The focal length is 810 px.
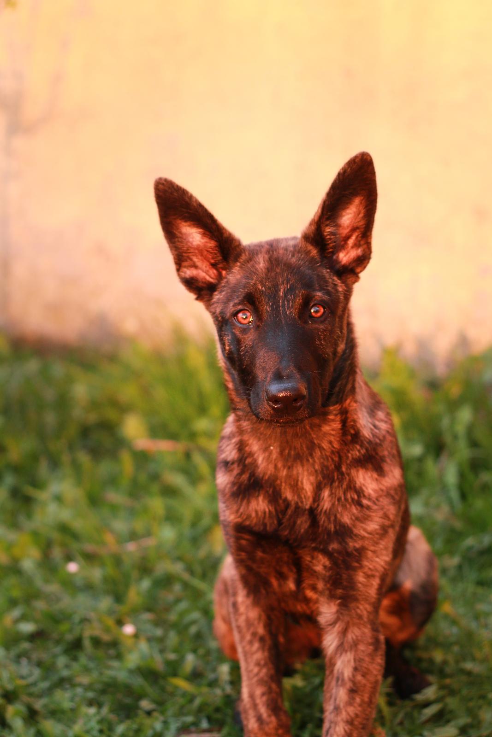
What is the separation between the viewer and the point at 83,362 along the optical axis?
6332 millimetres

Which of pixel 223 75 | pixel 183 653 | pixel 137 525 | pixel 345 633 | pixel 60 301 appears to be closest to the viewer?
pixel 345 633

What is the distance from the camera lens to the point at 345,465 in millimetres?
2617

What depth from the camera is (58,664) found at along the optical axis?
3.42 metres

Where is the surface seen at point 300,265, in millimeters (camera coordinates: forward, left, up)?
(2598, -177, 333)

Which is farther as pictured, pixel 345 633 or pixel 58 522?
pixel 58 522

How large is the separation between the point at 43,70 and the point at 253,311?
433 cm

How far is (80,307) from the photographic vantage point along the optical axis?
640 cm

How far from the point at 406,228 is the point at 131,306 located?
224cm

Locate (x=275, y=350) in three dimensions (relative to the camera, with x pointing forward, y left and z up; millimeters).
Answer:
(2438, -88, 55)

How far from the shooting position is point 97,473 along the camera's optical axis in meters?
4.92

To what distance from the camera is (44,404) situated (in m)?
5.51

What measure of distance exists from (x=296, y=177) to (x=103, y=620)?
3.11m

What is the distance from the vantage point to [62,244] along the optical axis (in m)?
6.30

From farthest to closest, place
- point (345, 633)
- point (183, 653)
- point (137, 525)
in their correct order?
point (137, 525), point (183, 653), point (345, 633)

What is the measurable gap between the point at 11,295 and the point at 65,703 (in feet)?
13.6

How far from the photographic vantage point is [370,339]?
5.28 meters

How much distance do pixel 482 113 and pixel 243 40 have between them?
64.7 inches

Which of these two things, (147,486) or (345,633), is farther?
(147,486)

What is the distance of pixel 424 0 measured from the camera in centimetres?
466

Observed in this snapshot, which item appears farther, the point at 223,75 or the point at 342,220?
the point at 223,75

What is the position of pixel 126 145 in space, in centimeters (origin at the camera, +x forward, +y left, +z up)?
(588, 87, 162)

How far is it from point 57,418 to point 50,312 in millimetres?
1452
